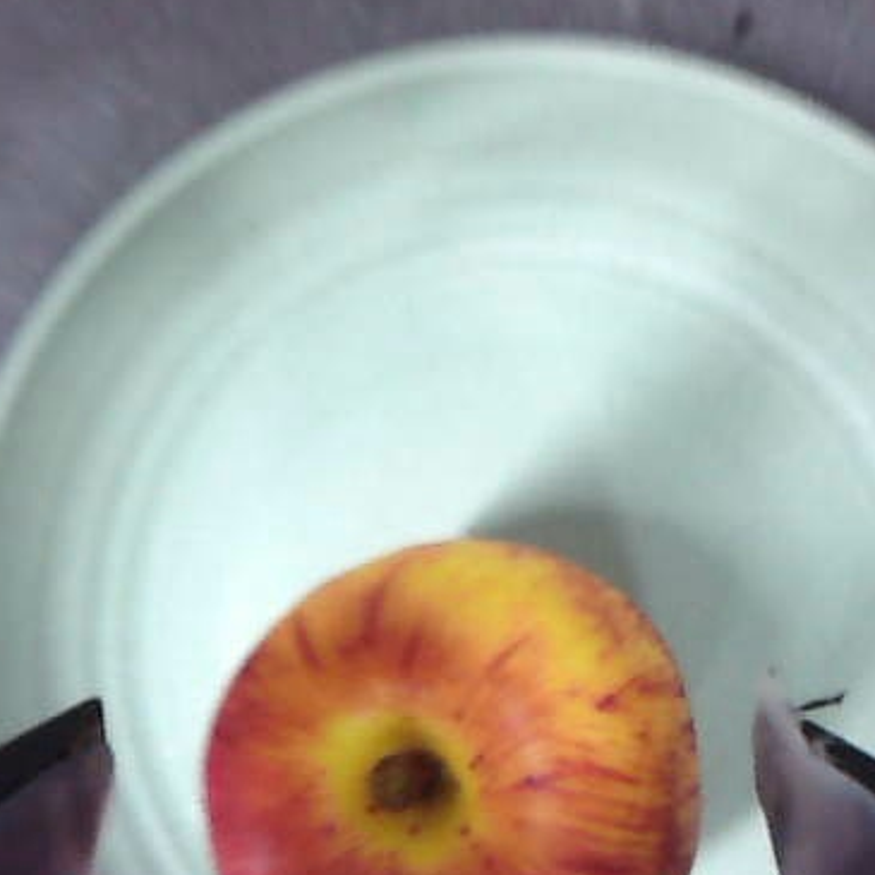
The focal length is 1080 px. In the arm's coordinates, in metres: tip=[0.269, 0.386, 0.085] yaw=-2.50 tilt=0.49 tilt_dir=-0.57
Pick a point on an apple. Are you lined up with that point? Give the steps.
Apple: at (451, 775)
Where the gripper would land: (443, 728)
Offset right in the image ≈ 0.001 m
Offset up in the image ≈ -0.007 m
Image right, in the arm's axes = (cos(yaw), sin(yaw)) = (cos(-2.50), sin(-2.50)) = (-0.801, -0.598)
Image up, in the arm's axes = (-sin(yaw), cos(yaw)) = (0.598, -0.801)
Move = offset right · image right + offset up · image up = 0.001 · (-0.801, -0.598) + (-0.007) · (0.598, -0.801) = (-0.005, 0.005) m
Target = tip + move = (0.269, 0.386) + (-0.005, 0.005) = (0.264, 0.391) m
Length of the move = √((-0.005)² + 0.005²) = 0.007 m
Lined up (within 0.02 m)? 0.007 < 0.02, so yes
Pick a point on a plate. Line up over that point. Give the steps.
Plate: at (600, 303)
Where the gripper would land: (443, 728)
Offset right in the image ≈ 0.018 m
Offset up in the image ≈ 0.070 m
Image right, in the arm's axes = (cos(yaw), sin(yaw)) = (cos(-2.50), sin(-2.50)) = (-0.801, -0.598)
Image up, in the arm's axes = (-sin(yaw), cos(yaw)) = (0.598, -0.801)
Move = offset right · image right + offset up · image up = 0.018 · (-0.801, -0.598) + 0.070 · (0.598, -0.801) = (0.027, -0.067) m
Target = tip + move = (0.269, 0.386) + (0.027, -0.067) = (0.296, 0.319) m
Length of the move = √(0.027² + (-0.067)²) = 0.072 m
Lined up before the move (within 0.02 m)? 0.072 ≥ 0.02, so no
